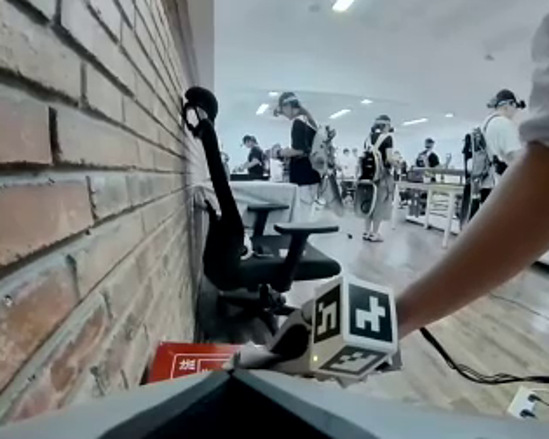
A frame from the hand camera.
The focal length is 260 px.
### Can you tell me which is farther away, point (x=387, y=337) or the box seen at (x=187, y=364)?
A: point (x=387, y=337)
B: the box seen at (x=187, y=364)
B

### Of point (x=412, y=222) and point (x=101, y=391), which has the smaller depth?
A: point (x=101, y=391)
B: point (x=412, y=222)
A

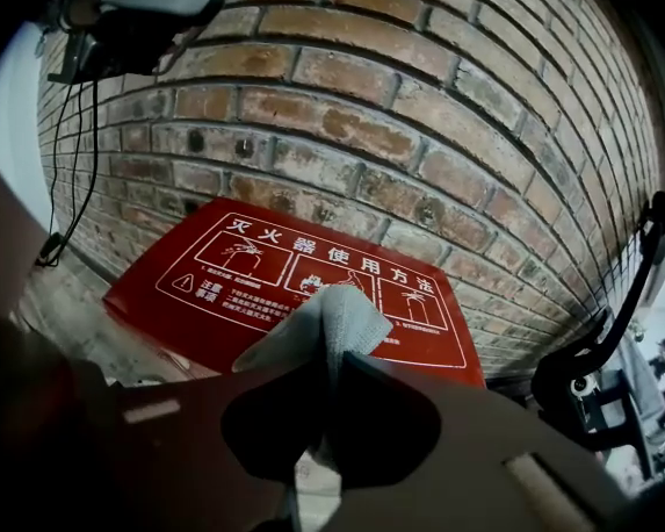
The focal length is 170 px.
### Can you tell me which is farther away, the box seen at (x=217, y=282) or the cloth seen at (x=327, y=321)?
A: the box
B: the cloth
A

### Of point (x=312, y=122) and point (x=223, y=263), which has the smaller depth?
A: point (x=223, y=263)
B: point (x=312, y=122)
A

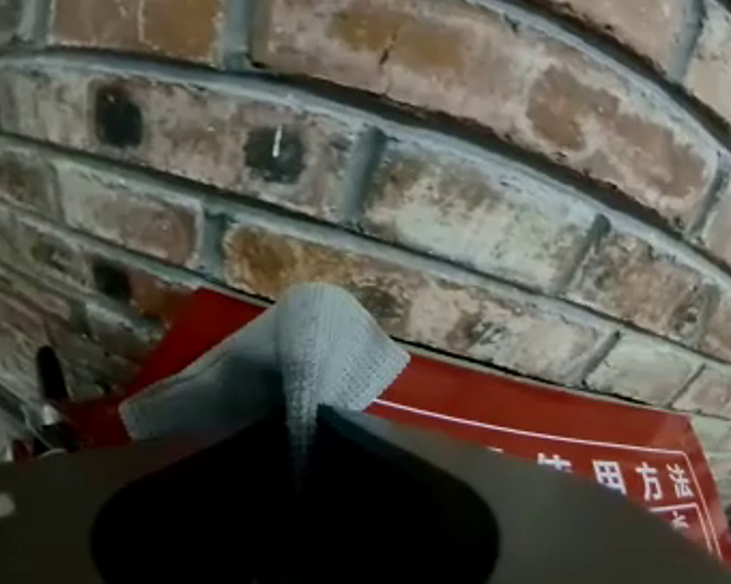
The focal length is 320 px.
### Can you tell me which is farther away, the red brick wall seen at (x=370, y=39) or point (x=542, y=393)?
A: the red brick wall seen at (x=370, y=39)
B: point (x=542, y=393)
B

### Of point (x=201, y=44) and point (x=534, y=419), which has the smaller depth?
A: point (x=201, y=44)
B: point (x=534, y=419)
A

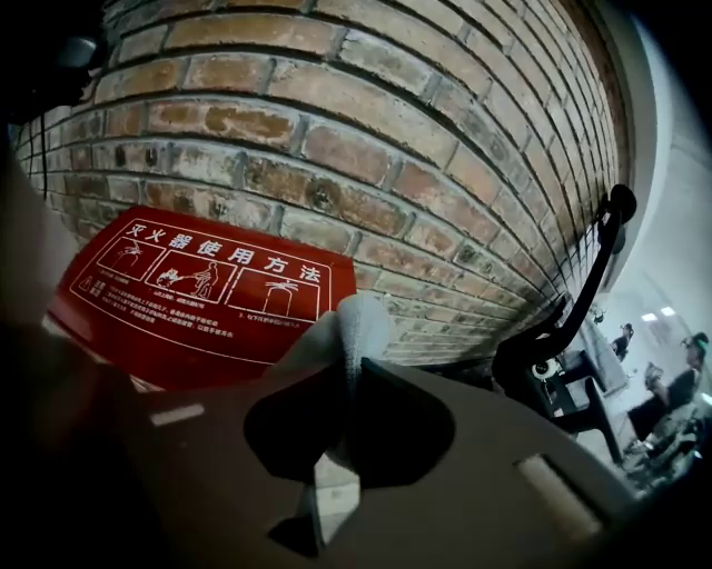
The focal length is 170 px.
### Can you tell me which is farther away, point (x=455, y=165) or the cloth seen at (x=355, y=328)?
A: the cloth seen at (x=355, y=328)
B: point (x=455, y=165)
B

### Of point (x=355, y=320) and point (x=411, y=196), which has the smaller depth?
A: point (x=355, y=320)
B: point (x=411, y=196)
A

